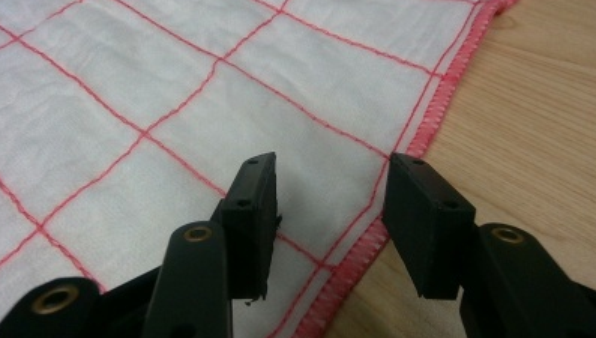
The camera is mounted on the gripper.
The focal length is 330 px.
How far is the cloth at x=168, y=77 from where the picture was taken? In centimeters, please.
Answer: ~14.1 centimeters
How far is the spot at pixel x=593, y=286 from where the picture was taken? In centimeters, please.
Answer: ~9.8 centimeters
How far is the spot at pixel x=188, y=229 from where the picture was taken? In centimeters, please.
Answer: ~7.0 centimeters
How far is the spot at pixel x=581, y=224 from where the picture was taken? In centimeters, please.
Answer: ~10.7 centimeters
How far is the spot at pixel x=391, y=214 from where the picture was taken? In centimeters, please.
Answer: ~9.8 centimeters
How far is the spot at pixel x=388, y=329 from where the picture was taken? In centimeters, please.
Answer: ~9.4 centimeters
